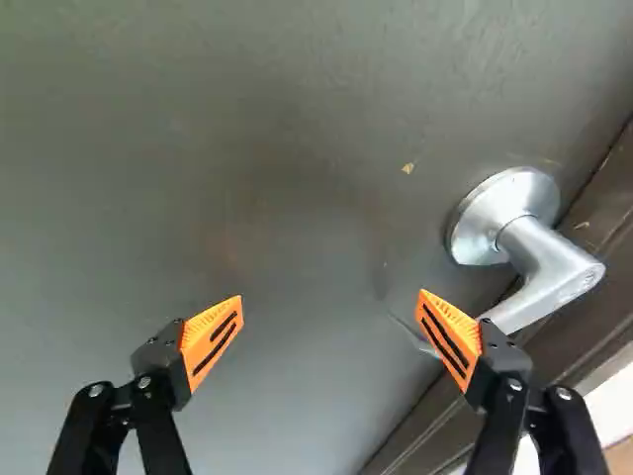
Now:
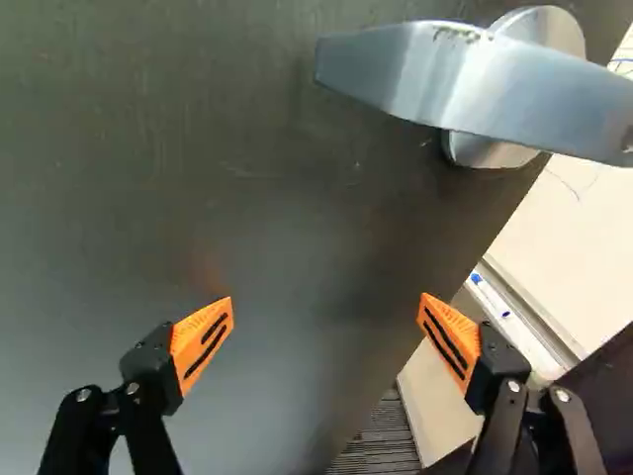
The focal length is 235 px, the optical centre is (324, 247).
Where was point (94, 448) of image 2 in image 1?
on the gripper
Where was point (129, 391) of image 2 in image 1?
on the gripper
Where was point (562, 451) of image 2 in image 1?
on the gripper
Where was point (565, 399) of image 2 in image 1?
on the gripper
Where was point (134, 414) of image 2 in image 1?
on the gripper
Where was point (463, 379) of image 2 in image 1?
on the gripper
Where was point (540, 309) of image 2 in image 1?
hidden
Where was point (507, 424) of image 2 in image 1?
on the gripper
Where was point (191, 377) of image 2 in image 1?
on the gripper
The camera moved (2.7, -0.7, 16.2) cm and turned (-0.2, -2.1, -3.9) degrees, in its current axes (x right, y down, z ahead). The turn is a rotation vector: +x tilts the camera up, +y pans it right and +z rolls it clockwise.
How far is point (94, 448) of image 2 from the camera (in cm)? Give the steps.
In image 1: it moves with the camera, so can't triangulate
Estimated depth: about 8.2 cm
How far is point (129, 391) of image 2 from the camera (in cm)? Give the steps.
In image 1: it moves with the camera, so can't triangulate
Estimated depth: about 9.6 cm
